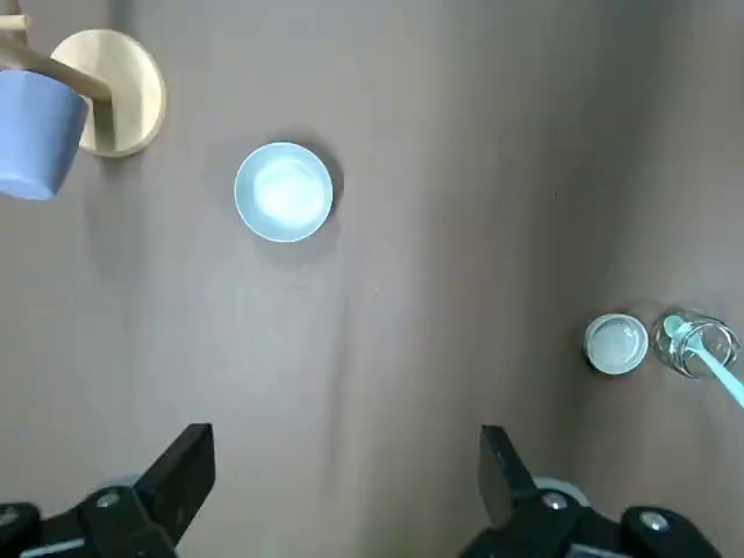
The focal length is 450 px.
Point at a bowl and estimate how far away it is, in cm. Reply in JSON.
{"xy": [283, 180], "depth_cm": 58.5}
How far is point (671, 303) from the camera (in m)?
0.626
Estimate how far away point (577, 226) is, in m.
0.607
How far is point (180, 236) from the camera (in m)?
0.603
